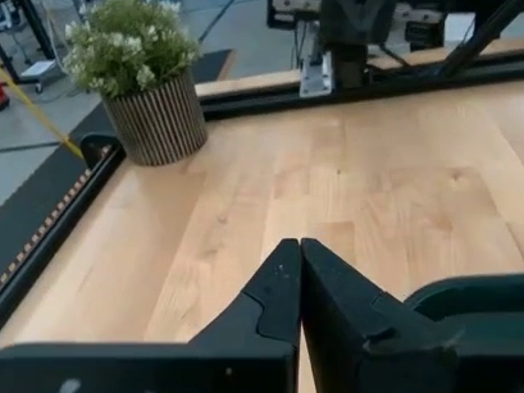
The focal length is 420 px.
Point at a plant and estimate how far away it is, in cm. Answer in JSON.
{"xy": [133, 46], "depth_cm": 49.3}
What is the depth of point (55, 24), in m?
4.22
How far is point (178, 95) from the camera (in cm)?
57.2
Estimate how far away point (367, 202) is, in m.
0.45
